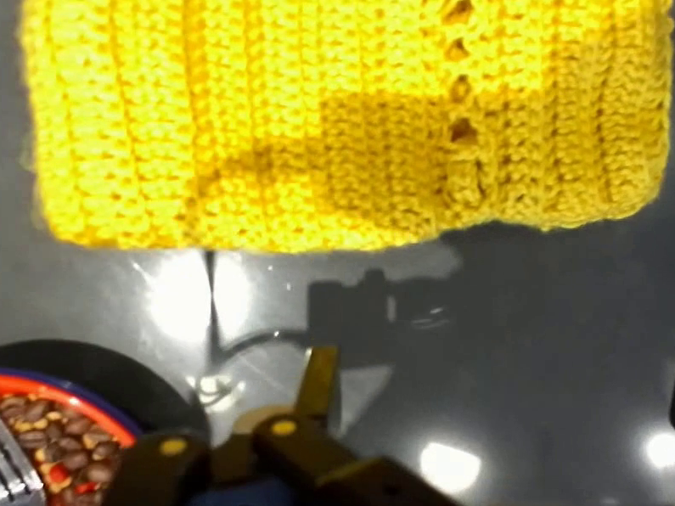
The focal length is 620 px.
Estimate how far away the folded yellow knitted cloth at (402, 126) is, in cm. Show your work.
Actual span ≈ 26.5 cm
Edges: (32, 126), (669, 126)
Span in pixels = 669 - 32 = 637 px
Depth = focal length × actual span / span in pixels = 620 × 26.5 / 637 = 25.8 cm
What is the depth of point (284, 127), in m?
0.26
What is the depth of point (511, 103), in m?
0.26
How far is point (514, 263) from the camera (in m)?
0.30
